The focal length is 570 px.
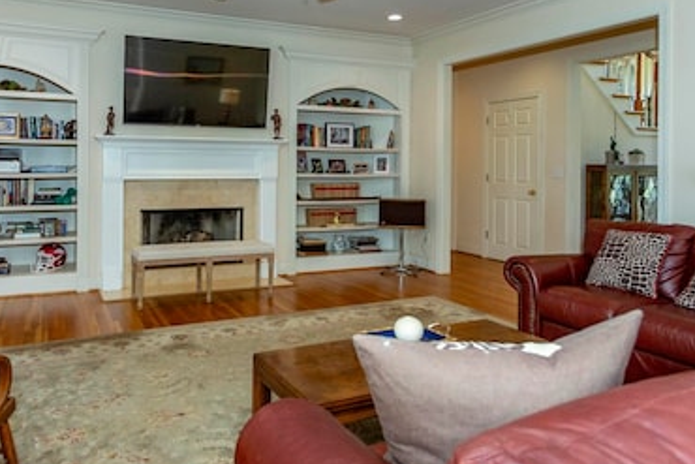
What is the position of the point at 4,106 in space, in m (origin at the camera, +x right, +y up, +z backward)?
(-3.14, 1.15, -4.92)

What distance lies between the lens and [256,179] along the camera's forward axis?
573cm

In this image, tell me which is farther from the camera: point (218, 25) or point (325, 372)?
point (218, 25)

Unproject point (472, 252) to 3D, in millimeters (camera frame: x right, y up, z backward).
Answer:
(1669, -244, -8014)

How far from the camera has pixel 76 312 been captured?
174 inches

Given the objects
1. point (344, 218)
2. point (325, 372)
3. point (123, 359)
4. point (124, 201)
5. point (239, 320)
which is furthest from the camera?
point (344, 218)

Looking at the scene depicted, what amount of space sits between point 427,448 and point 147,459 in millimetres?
1690

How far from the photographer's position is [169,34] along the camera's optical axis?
17.0ft

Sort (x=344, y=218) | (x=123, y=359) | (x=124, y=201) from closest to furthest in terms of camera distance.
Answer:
1. (x=123, y=359)
2. (x=124, y=201)
3. (x=344, y=218)

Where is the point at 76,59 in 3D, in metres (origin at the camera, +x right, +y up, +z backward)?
(-2.43, 1.54, -4.80)

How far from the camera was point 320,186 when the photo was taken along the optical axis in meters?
6.38

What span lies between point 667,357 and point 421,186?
378 centimetres

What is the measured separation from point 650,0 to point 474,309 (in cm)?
266

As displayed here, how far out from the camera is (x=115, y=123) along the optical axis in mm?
5066

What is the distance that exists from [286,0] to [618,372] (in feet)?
14.6

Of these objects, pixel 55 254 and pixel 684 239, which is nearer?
pixel 684 239

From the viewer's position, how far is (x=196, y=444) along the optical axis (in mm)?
2522

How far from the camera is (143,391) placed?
301 centimetres

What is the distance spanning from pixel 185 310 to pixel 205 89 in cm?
210

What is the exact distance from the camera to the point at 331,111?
618cm

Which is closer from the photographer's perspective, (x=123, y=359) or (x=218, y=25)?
(x=123, y=359)

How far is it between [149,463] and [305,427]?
1390 millimetres

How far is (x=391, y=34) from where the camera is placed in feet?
20.4
